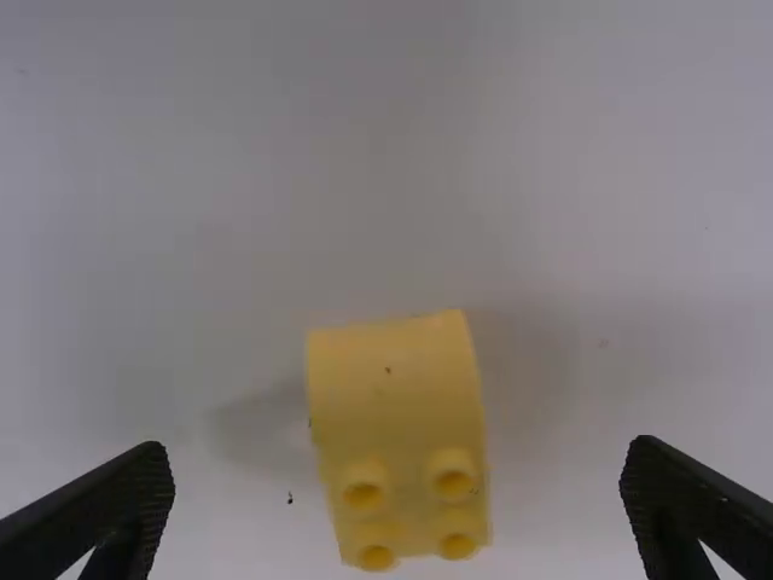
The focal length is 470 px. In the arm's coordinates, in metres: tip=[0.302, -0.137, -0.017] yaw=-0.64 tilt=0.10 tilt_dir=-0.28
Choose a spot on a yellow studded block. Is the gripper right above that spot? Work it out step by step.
Yellow studded block: pixel (401, 436)
Going straight down, the gripper lands at: (399, 465)
Error right in the image ≈ 0.000 m
Error up in the image ≈ 0.011 m
Image right, in the arm's axes = (cos(yaw), sin(yaw)) = (cos(-0.64), sin(-0.64)) = (0.802, -0.597)
Image up, in the arm's axes = (-sin(yaw), cos(yaw)) = (0.597, 0.802)
Move = error right * image right + error up * image up = 0.000 * (0.802, -0.597) + 0.011 * (0.597, 0.802) = (0.007, 0.009) m
Goal = tip + move = (0.302, -0.137) + (0.007, 0.009) = (0.309, -0.128) m
Length of the move = sqrt(0.007^2 + 0.009^2) = 0.011 m
Lined up (within 0.02 m)? 0.011 < 0.02, so yes
